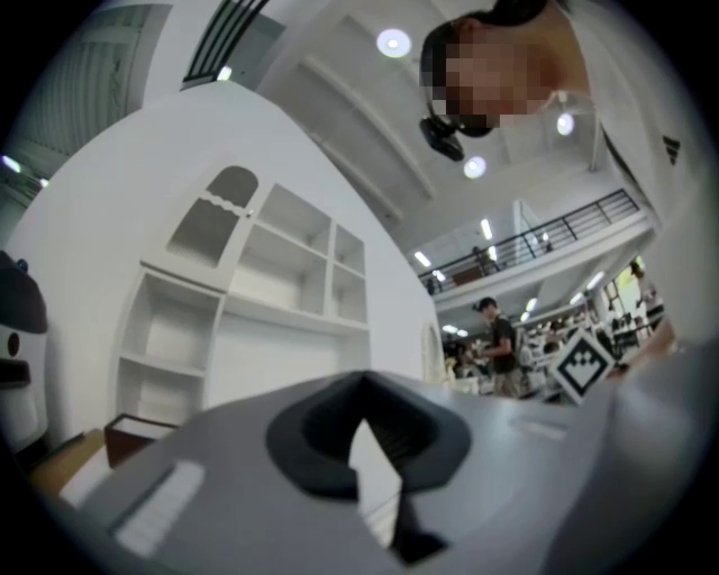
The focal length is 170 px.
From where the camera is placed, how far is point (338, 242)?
3.754 ft

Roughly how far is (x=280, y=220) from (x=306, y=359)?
2.731ft

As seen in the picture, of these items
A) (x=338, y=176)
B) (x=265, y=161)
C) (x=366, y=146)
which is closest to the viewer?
(x=265, y=161)

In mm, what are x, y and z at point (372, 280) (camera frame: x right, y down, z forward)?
(106, -66, 1524)

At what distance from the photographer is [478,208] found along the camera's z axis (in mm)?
4559

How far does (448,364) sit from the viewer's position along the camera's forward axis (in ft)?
7.179

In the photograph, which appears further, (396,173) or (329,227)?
(396,173)

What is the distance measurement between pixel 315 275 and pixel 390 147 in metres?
5.079

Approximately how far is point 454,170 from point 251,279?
632.5 cm

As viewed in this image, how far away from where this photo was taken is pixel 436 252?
633.1 centimetres

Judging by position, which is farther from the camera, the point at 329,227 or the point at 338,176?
the point at 338,176

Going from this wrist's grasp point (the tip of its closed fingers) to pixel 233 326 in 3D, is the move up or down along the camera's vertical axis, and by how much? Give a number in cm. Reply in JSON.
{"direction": "down", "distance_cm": 11.5}

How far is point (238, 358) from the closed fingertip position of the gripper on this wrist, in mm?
752

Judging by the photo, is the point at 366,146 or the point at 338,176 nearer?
the point at 338,176

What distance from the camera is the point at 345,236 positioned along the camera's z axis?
43.23 inches

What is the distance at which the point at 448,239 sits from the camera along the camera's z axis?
5.828m

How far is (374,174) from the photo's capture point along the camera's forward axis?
470.1cm

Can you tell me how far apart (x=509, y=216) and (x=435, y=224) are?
9.670 ft

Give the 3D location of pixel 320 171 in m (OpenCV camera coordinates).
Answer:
(-0.408, -1.191, 1.505)

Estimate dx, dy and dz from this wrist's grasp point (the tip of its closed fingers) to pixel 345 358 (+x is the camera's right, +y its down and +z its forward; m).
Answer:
(-0.097, 0.366, 0.833)

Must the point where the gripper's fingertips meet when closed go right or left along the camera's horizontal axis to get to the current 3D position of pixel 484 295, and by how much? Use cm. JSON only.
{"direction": "right", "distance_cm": 321.4}

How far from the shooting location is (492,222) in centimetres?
510.4

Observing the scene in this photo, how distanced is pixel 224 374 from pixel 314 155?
2053 mm

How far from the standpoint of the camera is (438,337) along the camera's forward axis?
7.409 feet

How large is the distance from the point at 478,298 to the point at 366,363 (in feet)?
14.340

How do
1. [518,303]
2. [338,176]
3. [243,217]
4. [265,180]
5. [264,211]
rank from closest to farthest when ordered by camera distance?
[243,217]
[265,180]
[264,211]
[338,176]
[518,303]

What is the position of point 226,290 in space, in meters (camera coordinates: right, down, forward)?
(-0.415, 0.009, 0.443)
